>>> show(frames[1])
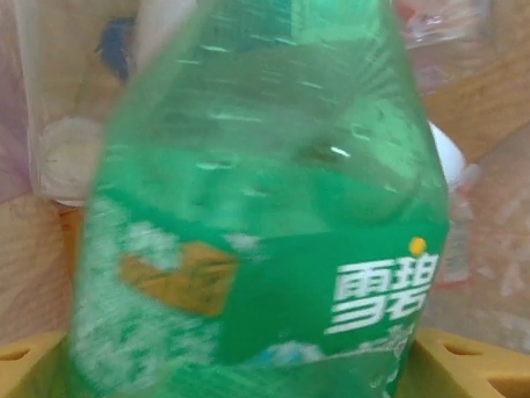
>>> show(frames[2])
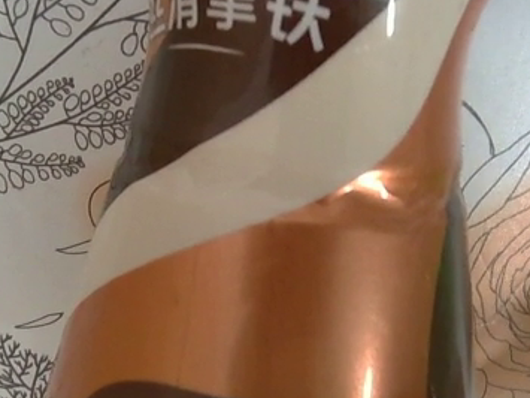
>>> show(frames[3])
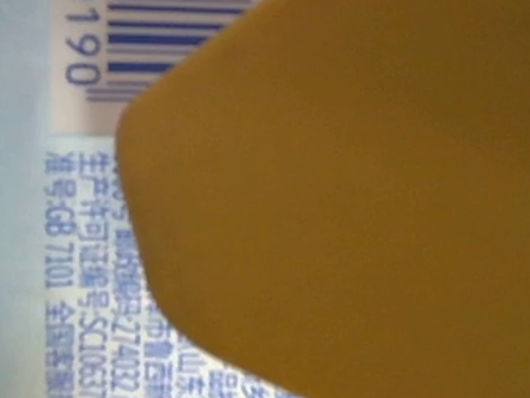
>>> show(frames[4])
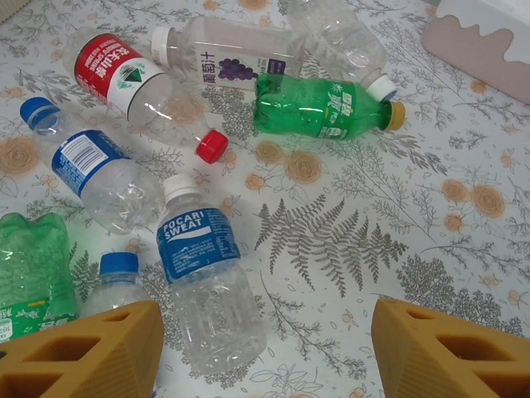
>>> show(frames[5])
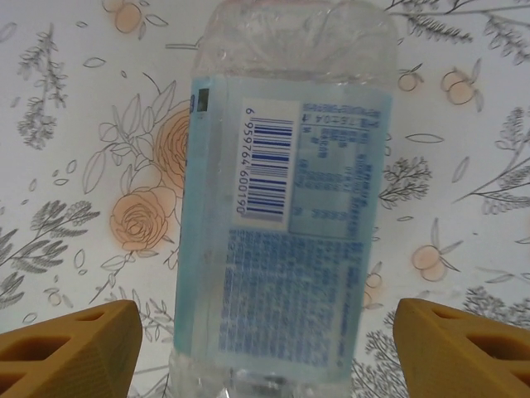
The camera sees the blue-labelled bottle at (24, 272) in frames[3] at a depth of 0.056 m.
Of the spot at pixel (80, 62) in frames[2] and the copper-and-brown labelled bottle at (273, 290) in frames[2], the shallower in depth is the copper-and-brown labelled bottle at (273, 290) in frames[2].
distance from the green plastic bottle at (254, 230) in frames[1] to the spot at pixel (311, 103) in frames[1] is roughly 0.023 m
